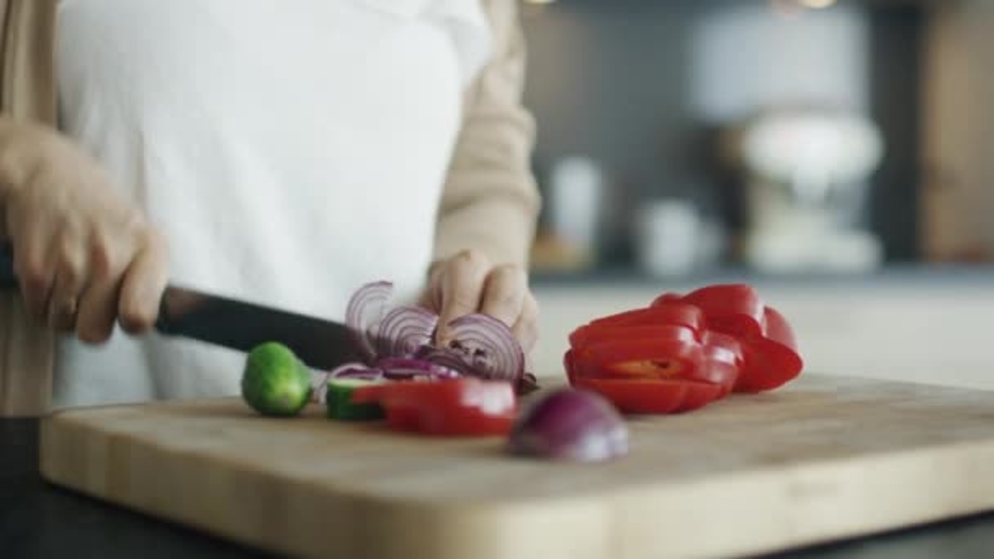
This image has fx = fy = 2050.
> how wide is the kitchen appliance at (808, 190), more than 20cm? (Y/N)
Y.
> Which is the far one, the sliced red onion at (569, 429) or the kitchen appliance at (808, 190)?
kitchen appliance
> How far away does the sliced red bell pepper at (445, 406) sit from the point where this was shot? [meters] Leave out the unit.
1.408
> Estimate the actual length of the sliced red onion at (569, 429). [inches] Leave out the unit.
2.8
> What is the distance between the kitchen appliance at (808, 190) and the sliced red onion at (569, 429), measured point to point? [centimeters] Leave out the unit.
272.2
